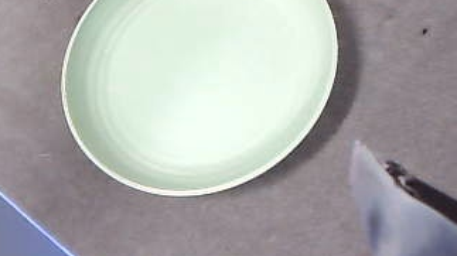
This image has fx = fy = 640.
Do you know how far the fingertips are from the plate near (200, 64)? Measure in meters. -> roughly 0.330 meters
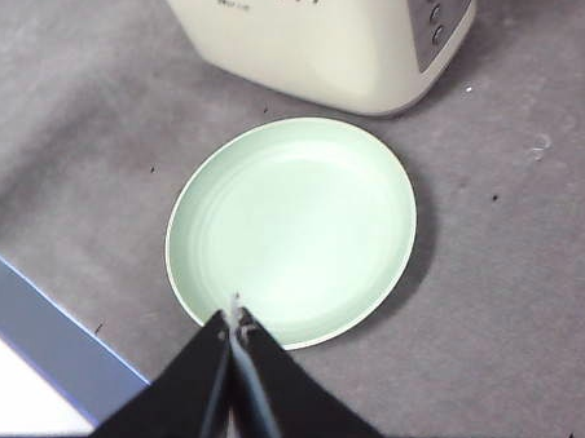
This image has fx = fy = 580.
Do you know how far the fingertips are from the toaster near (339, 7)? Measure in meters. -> roughly 0.297 meters
